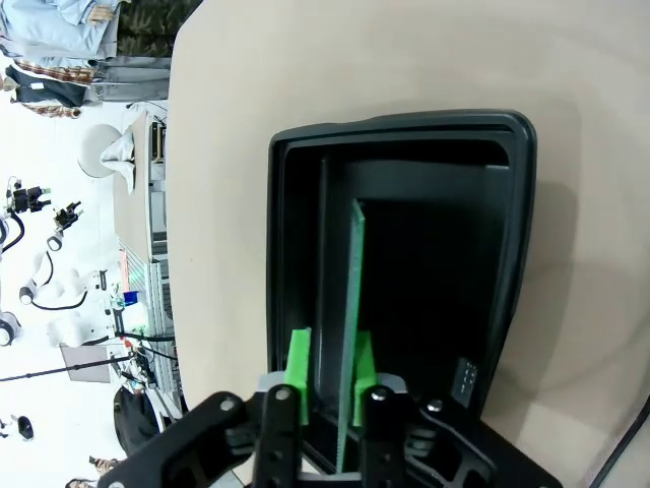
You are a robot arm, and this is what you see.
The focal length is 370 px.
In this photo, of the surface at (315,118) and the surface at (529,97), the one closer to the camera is the surface at (529,97).
